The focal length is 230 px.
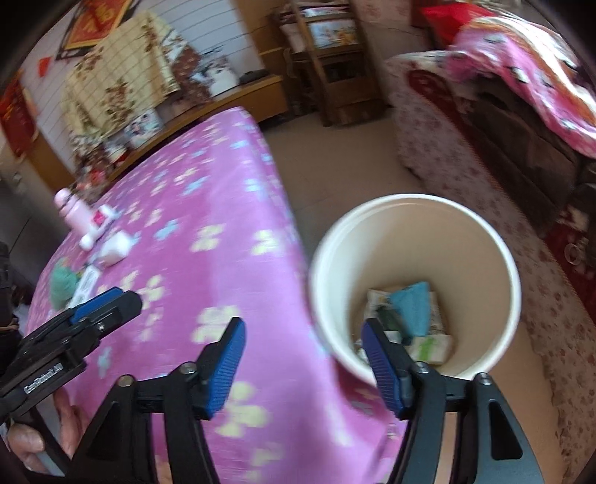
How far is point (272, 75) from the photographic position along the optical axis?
1.095 m

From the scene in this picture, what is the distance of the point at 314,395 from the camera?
131 millimetres

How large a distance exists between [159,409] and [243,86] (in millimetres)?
1638

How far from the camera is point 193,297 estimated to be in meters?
0.200

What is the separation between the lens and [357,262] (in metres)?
0.373

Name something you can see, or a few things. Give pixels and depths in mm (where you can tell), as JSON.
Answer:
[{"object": "pink flowered table", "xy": [209, 238], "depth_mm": 240}, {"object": "teal packet", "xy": [411, 306], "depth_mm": 409}, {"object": "white-green packet", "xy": [430, 348], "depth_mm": 329}, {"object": "green wad", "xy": [62, 282]}, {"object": "pink bottle", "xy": [73, 212]}, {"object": "cream trash bin", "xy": [496, 239], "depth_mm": 220}]

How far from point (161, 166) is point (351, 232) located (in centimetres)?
50.5

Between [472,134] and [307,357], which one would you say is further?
[472,134]

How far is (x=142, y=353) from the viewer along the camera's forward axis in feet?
0.591

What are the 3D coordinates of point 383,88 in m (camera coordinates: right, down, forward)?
(0.507, -1.080, 1.031)

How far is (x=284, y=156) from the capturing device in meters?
1.164

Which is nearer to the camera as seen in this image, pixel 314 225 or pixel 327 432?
pixel 327 432

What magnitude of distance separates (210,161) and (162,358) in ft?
1.118

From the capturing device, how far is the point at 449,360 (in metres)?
0.294

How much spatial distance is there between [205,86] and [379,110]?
1.134 m

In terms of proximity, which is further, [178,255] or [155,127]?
[155,127]

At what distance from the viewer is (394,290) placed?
0.460m

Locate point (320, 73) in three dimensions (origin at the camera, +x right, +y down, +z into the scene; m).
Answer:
(0.109, -1.030, 0.919)
